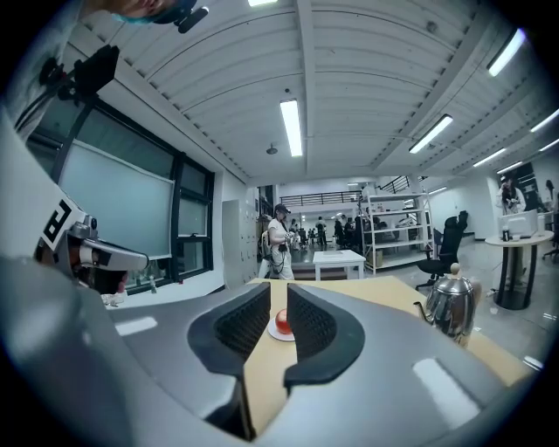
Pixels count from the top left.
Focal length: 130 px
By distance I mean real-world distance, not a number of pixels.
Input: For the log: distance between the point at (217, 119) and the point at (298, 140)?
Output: Best guess: 1.32 metres.
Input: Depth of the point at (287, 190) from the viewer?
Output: Approximately 5.24 metres.
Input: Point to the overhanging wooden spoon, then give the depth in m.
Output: I'd need a view that shows the overhanging wooden spoon, and this one doesn't.
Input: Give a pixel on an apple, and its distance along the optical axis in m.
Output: (282, 321), 0.33 metres
